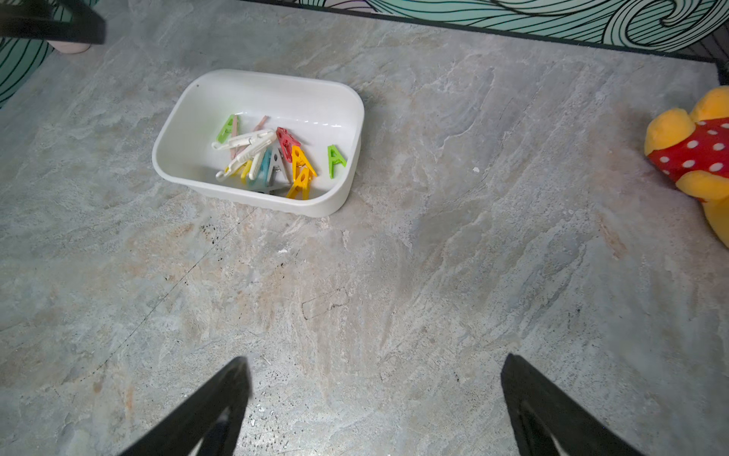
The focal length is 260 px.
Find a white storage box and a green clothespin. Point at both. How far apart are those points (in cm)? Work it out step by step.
White storage box: at (317, 108), depth ≈ 37.3 cm
Green clothespin: at (226, 129), depth ≈ 38.6 cm
Offset across the image ≈ 14.2 cm
Depth offset = 38.6 - 37.3 = 1.3 cm
Distance = √(offset across the image² + depth offset²) = √(14.2² + 1.3²) = 14.3 cm
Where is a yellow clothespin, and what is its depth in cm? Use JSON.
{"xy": [300, 160], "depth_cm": 35.6}
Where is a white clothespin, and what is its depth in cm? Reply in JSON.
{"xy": [262, 138], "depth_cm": 37.0}
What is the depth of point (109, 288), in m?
0.316
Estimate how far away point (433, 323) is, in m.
0.288
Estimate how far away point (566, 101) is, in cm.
38.6
